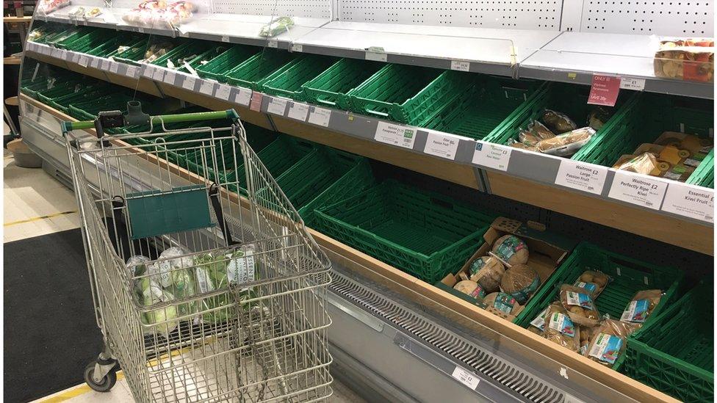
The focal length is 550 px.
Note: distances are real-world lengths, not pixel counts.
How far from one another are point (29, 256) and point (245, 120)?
67.9 inches

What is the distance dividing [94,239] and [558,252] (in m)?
1.65

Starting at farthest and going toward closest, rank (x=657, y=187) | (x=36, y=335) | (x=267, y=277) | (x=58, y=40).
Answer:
(x=58, y=40) > (x=36, y=335) > (x=267, y=277) > (x=657, y=187)

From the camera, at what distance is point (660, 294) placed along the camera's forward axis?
5.87 feet

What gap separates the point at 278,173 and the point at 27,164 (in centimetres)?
341

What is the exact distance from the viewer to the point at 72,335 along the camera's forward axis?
269 cm

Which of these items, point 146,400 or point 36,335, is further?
point 36,335

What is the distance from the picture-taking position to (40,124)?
463 centimetres

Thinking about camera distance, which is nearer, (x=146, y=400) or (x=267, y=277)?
(x=146, y=400)

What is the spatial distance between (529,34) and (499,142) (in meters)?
0.55

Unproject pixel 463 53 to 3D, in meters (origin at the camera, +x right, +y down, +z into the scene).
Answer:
(0.35, -0.50, 1.86)

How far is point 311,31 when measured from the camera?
106 inches

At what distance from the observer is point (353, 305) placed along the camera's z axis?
2.06 metres

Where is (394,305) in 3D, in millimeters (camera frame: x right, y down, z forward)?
(130, 377, 2016)

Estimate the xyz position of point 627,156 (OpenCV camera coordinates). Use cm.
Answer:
(80, -13, 165)

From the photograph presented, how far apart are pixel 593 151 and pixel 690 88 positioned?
303mm

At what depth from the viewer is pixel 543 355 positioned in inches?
63.5

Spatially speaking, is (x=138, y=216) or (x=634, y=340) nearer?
(x=634, y=340)

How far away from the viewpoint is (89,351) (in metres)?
2.57

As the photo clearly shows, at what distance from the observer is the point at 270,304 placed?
1716 mm

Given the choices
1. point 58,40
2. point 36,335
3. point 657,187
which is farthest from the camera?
point 58,40

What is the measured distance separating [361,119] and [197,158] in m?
1.60

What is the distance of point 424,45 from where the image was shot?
205 cm
